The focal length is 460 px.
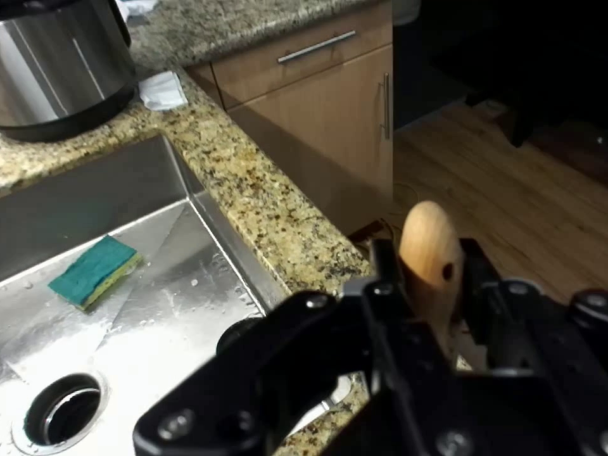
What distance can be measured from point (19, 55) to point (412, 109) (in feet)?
5.92

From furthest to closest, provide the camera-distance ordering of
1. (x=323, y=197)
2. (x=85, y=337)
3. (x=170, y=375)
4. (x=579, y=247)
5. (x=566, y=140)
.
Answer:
1. (x=566, y=140)
2. (x=579, y=247)
3. (x=323, y=197)
4. (x=85, y=337)
5. (x=170, y=375)

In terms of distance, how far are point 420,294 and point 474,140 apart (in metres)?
1.97

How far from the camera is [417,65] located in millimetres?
2425

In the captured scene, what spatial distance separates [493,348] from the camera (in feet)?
0.41

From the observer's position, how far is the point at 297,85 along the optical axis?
1088 millimetres

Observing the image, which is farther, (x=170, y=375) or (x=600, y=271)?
(x=600, y=271)

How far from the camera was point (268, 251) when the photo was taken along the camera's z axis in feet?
1.69

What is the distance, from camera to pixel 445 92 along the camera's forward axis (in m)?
2.22

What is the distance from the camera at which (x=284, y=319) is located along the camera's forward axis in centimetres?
11.4

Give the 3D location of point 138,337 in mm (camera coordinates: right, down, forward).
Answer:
(-225, 150, 658)

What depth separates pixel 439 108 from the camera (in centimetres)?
214.3

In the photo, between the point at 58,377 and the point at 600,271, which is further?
the point at 600,271

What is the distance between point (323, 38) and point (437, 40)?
1.81 metres

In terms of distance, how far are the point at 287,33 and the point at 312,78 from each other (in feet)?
0.45

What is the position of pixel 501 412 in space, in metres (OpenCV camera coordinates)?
(0.037, 0.034, 0.083)

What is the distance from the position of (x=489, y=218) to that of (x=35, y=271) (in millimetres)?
1400

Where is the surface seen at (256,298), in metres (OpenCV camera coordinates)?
(-0.065, 0.100, 0.662)

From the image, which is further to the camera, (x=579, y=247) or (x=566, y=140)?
(x=566, y=140)

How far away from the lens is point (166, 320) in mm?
670

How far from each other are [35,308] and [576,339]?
77.0cm

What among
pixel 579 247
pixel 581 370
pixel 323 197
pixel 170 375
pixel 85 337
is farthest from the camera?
pixel 579 247

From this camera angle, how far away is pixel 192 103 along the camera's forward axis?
2.474ft
